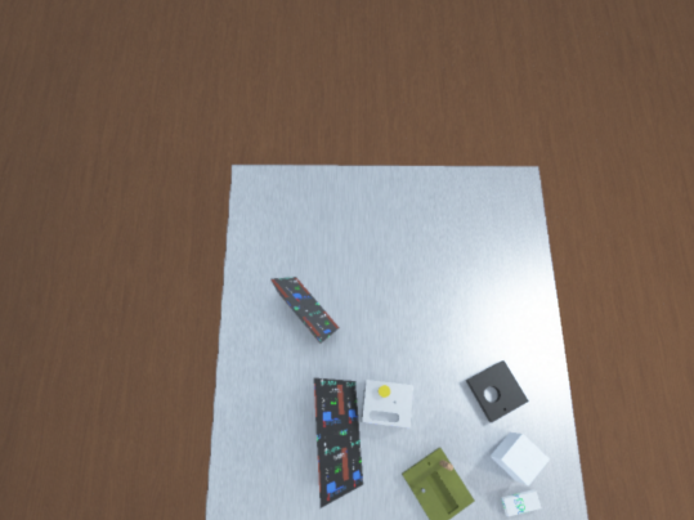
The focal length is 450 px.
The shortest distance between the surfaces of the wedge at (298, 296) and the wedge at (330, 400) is 2.5 in.
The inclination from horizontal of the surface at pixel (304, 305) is 62 degrees.
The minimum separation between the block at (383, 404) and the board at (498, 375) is 3.6 in.
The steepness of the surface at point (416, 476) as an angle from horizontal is 1 degree.
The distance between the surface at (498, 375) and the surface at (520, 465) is 5.4 in.
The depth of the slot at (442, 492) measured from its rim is 0.3 in.
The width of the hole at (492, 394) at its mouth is 1.0 in.
